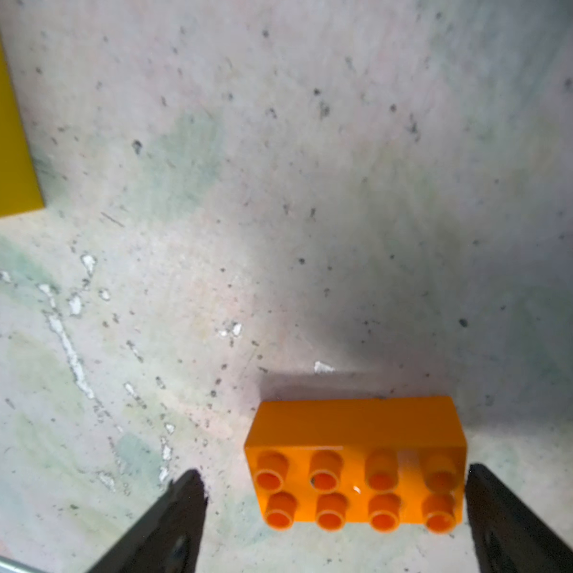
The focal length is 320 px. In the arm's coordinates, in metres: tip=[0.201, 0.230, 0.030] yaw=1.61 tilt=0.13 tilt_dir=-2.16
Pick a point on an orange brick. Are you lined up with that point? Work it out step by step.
Orange brick: at (356, 464)
Where the gripper would land: (328, 478)
Offset right in the picture ≈ 0.008 m
Offset up in the picture ≈ 0.006 m
Picture right, in the arm's axes = (cos(yaw), sin(yaw)) = (cos(1.61), sin(1.61)) = (-0.039, 0.999)
Picture up, in the arm's axes = (-sin(yaw), cos(yaw)) = (-0.999, -0.039)
Move = offset right × picture right + offset up × picture up = 0.008 × (-0.039, 0.999) + 0.006 × (-0.999, -0.039) = (-0.006, 0.008) m
Target = tip + move = (0.201, 0.230) + (-0.006, 0.008) = (0.195, 0.238) m
Length of the move = √((-0.006)² + 0.008²) = 0.010 m
Lined up (within 0.02 m)? 0.010 < 0.02, so yes
